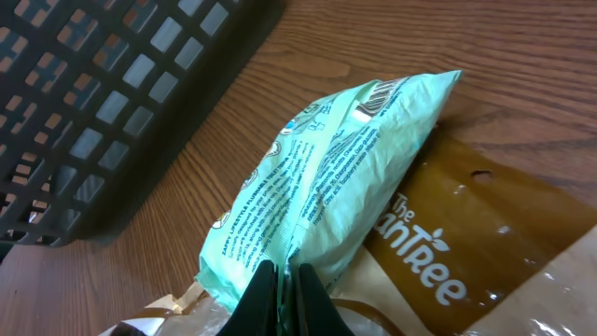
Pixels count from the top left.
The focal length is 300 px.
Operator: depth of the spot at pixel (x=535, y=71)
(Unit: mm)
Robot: The spot at pixel (x=535, y=71) sits about 132 millimeters away.
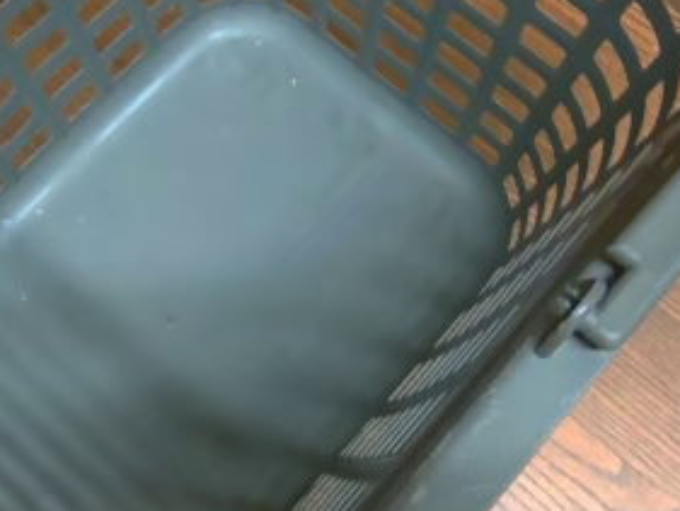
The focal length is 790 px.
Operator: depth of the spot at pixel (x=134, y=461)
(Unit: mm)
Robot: The spot at pixel (x=134, y=461) sits about 409 millimeters away.
